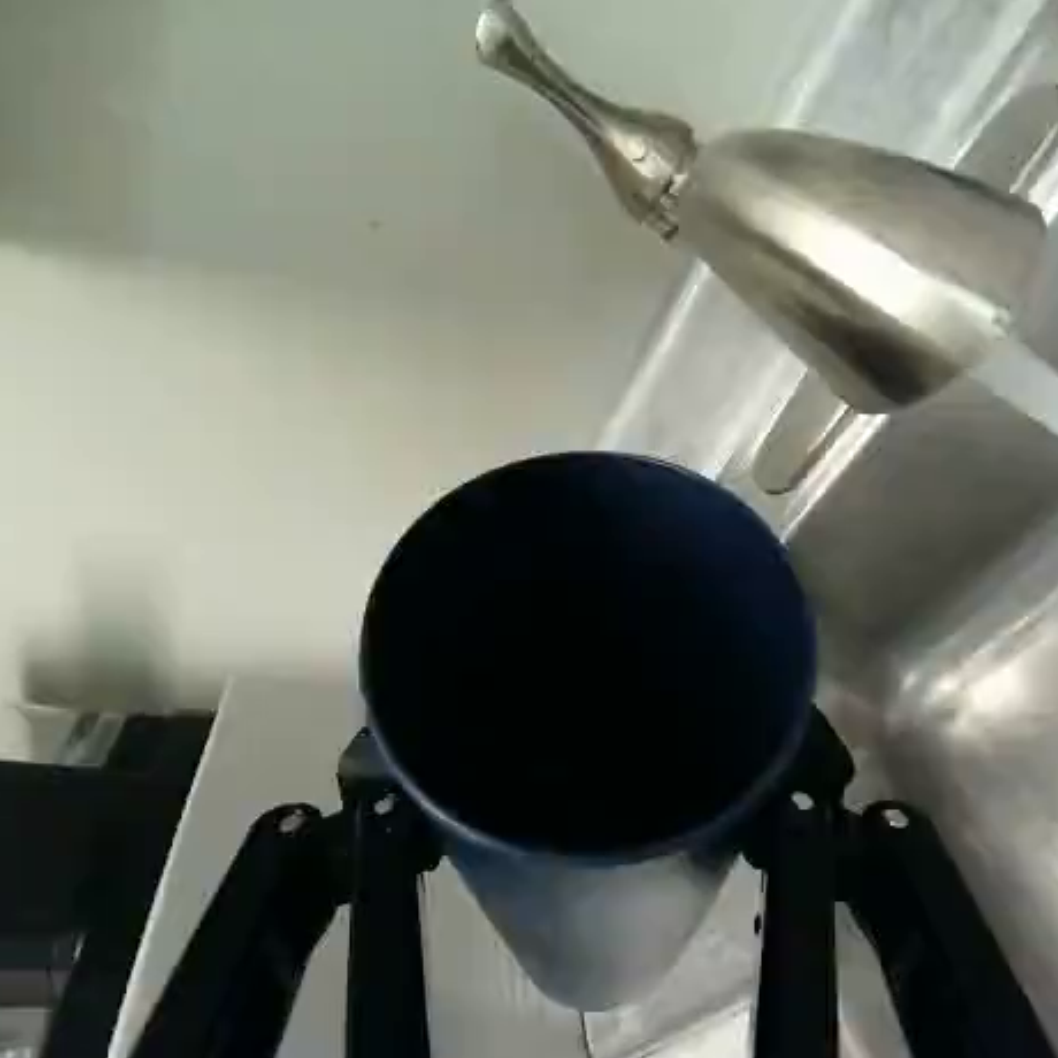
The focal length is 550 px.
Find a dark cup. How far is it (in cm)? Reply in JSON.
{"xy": [504, 633], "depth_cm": 15.2}
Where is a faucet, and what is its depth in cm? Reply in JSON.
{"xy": [886, 265], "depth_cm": 11.7}
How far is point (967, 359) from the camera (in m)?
0.113
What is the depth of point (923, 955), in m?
0.097
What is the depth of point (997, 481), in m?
0.367
